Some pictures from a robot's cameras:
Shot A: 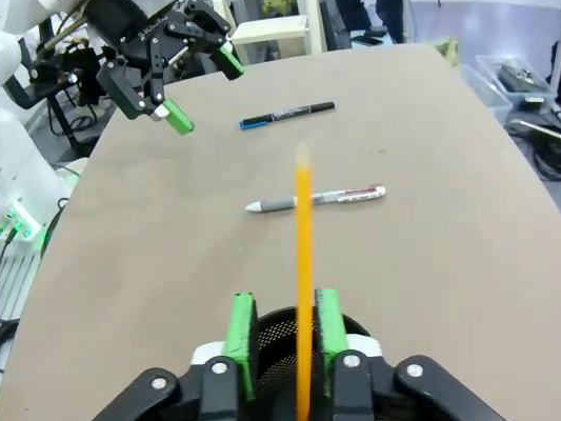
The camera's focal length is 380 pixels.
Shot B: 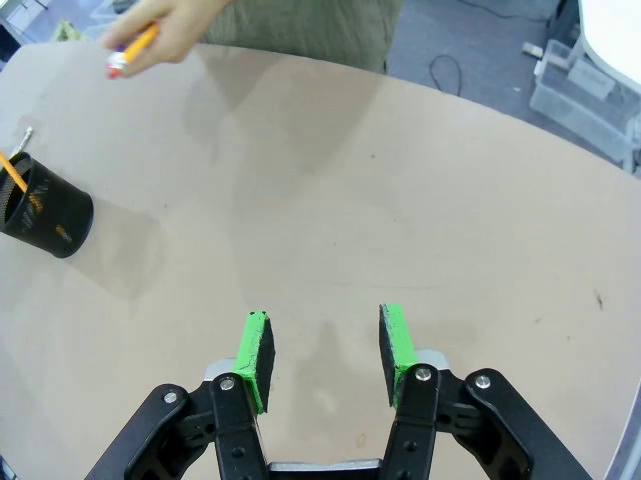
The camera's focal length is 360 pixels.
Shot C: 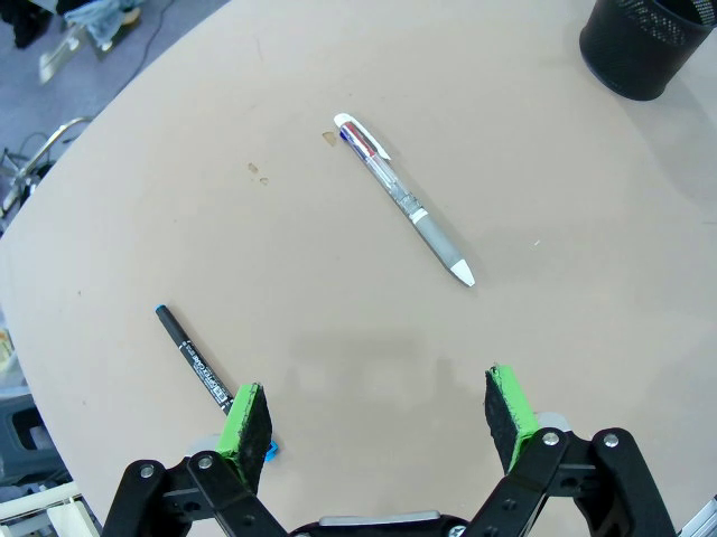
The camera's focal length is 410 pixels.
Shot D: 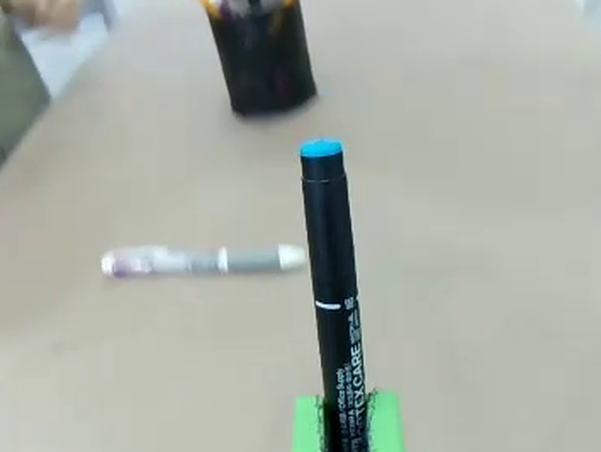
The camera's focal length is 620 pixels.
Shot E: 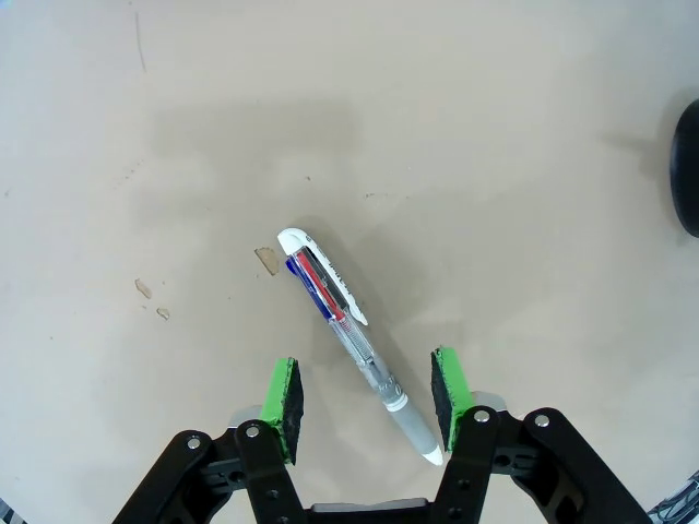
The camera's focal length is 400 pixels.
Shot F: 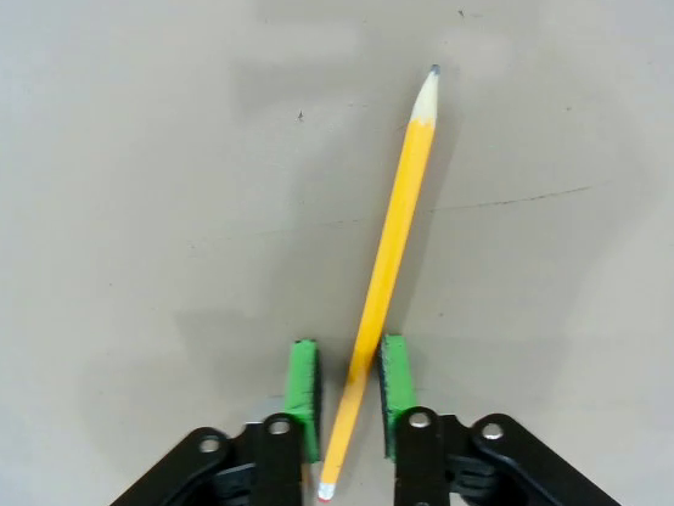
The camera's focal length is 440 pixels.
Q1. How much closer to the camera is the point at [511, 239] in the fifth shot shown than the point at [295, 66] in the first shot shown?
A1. 47.1 cm

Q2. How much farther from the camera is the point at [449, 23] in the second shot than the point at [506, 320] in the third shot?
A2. 114.5 cm

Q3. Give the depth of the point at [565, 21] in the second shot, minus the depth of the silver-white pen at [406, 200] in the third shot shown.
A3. 79.6 cm

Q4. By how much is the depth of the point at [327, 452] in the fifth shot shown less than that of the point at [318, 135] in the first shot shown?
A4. 28.1 cm

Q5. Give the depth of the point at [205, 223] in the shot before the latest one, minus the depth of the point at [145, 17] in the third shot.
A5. -128.5 cm

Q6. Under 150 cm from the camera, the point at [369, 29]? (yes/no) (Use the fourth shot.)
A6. yes

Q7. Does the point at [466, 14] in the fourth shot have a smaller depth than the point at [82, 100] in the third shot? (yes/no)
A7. yes

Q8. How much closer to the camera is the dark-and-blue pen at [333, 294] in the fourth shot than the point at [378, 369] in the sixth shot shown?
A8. 2.5 cm

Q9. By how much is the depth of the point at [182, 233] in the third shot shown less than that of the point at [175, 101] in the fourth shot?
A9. 29.0 cm

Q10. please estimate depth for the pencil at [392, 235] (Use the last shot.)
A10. 12.8 cm

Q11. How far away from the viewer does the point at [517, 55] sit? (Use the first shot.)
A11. 221.8 cm

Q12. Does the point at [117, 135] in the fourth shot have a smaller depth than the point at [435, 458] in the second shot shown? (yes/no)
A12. no

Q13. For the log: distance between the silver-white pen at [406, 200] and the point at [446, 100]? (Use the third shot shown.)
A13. 8.1 cm

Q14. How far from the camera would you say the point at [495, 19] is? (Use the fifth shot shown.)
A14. 13.0 cm

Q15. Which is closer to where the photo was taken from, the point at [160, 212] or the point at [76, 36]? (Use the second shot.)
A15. the point at [160, 212]

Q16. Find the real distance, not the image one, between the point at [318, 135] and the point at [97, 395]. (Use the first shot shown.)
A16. 37.8 cm

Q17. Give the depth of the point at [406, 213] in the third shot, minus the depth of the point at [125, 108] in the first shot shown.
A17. -6.7 cm

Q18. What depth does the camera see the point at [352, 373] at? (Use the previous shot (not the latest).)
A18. 17.4 cm

